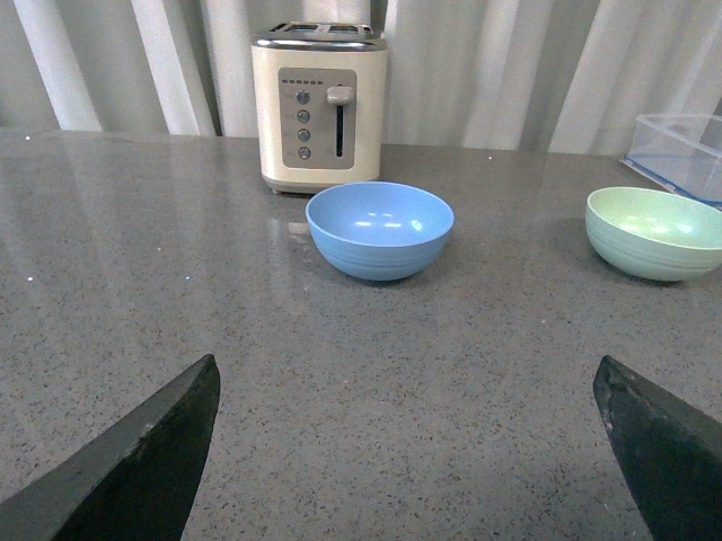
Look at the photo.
Prompt: Is the gap between the camera and the cream toaster @ 320,108 smaller than 30 cm?
Response: no

Prompt: Is the gap between the camera and the blue bowl @ 379,230 smaller than 21 cm?
Response: no

Prompt: Is the gap between the camera and point 683,424 smaller than 15 cm?
Response: yes

